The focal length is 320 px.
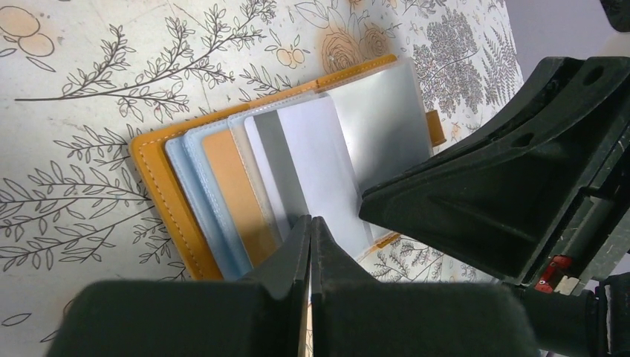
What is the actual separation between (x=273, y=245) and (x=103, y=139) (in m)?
0.08

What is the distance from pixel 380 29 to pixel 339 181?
0.13 meters

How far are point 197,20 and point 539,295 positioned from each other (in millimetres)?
364

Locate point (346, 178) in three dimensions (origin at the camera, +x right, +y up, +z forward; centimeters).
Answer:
(1.6, 0.2, 16.8)

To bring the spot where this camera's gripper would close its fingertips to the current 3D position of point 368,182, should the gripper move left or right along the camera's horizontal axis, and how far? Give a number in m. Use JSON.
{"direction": "right", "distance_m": 0.031}

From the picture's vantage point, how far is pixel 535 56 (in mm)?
463

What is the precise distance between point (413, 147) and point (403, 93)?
3.6 centimetres

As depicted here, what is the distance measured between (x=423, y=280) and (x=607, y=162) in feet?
0.47

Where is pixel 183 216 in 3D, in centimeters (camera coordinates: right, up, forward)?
(-5.1, -1.3, 12.2)

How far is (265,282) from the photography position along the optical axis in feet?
0.25

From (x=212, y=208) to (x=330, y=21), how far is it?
13.9 cm

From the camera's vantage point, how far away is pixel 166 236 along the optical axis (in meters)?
0.12

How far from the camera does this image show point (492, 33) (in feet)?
1.26

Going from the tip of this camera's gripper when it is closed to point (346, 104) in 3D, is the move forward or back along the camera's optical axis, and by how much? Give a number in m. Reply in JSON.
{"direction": "forward", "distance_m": 0.022}

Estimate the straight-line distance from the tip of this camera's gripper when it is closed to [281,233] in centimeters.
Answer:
1.5

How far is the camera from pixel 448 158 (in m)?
0.16

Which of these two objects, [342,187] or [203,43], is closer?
[203,43]

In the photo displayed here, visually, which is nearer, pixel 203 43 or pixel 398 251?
pixel 203 43

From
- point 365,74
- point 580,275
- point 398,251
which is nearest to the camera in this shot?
point 580,275

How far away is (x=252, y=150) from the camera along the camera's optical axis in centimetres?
13.7

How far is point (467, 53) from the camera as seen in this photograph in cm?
32.9

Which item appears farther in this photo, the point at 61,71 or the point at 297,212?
the point at 297,212

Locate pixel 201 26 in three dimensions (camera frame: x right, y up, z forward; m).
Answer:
(-0.051, 0.069, 0.141)

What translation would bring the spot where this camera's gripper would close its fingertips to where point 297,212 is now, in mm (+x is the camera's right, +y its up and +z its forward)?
(-7, 4, 1)

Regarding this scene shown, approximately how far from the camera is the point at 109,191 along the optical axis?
11.2cm

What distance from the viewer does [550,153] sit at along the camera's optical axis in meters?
0.13

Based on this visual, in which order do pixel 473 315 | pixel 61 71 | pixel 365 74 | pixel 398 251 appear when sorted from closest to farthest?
pixel 473 315 < pixel 61 71 < pixel 365 74 < pixel 398 251
